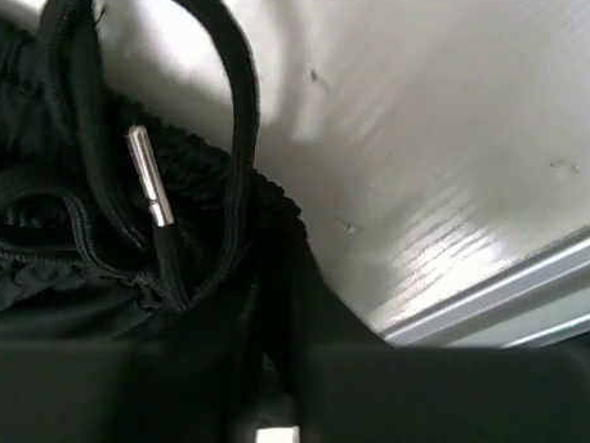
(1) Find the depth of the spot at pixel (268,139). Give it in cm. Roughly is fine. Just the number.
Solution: 11
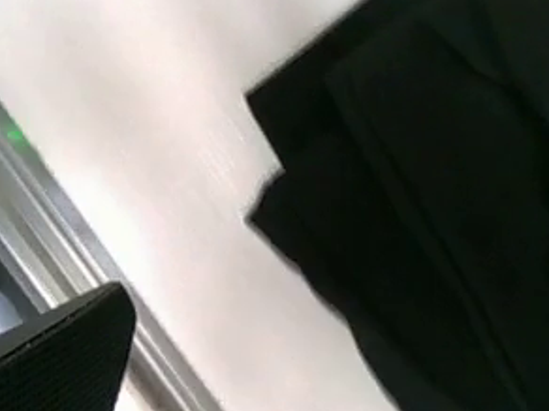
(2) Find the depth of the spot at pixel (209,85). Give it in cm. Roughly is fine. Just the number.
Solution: 29
